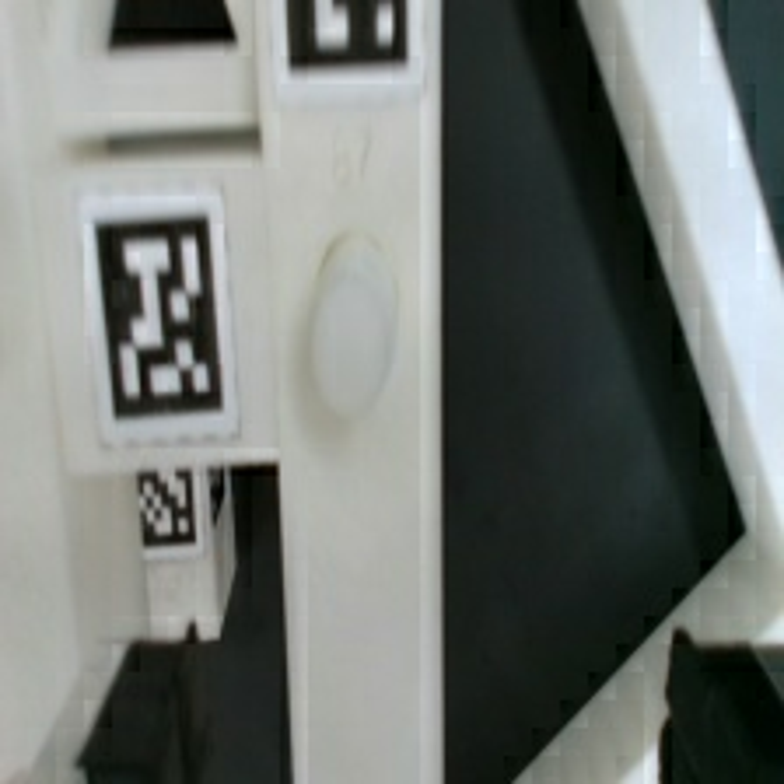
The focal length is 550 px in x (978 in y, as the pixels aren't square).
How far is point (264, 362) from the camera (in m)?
0.101
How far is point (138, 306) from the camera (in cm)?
9.8
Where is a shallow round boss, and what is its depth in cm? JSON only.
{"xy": [351, 323], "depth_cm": 8.3}
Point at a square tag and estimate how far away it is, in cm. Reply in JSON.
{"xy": [155, 309], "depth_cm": 9.8}
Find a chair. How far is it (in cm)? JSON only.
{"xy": [334, 561], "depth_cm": 10.7}
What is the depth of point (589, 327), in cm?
20.3
